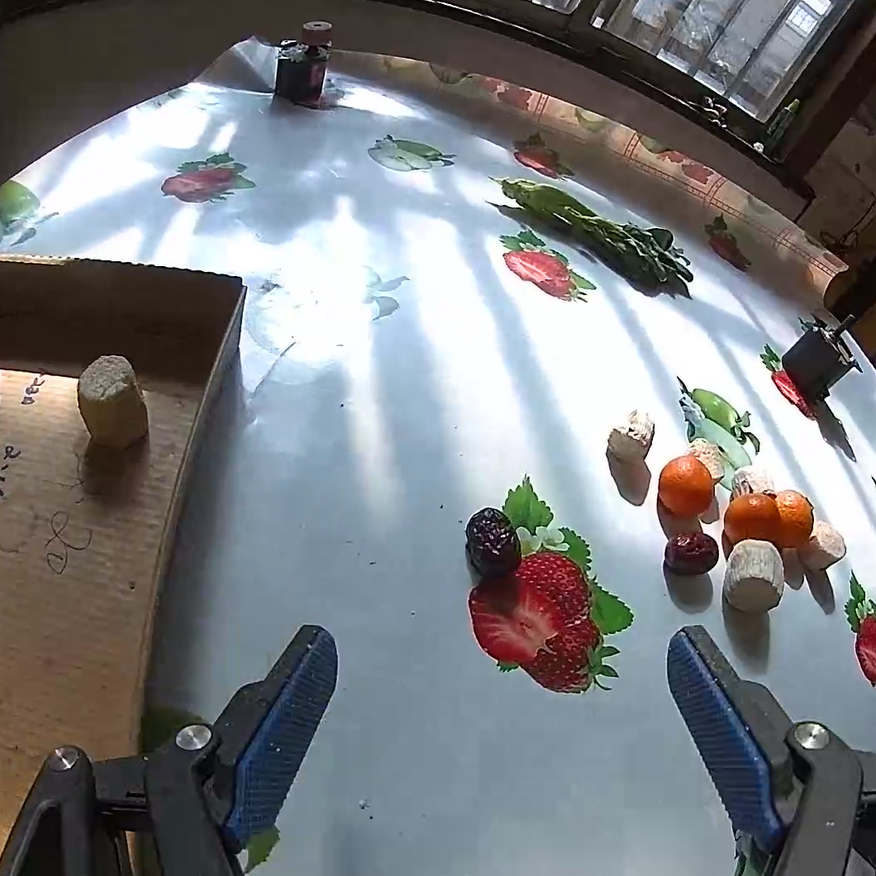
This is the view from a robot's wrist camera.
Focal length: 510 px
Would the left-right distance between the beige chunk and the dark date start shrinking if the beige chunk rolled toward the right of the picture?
Yes

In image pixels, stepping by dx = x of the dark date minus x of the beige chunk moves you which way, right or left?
Right

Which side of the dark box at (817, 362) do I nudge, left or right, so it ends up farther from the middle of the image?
Left

